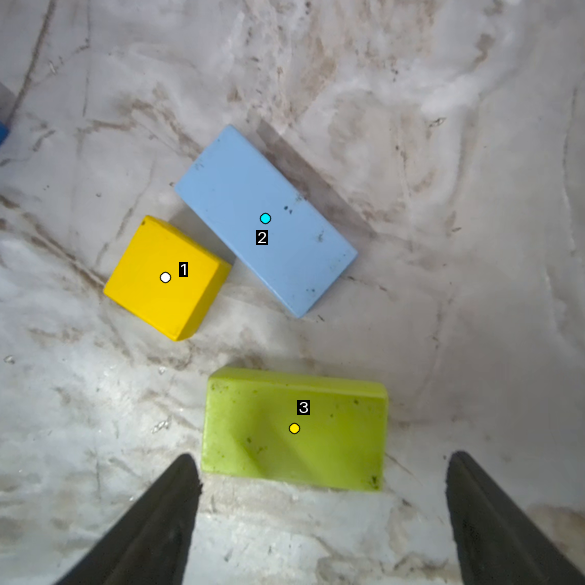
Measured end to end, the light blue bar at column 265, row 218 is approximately 6 cm.
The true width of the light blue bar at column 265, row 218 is 3 cm.
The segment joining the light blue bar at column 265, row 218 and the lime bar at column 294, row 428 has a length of 7 cm.
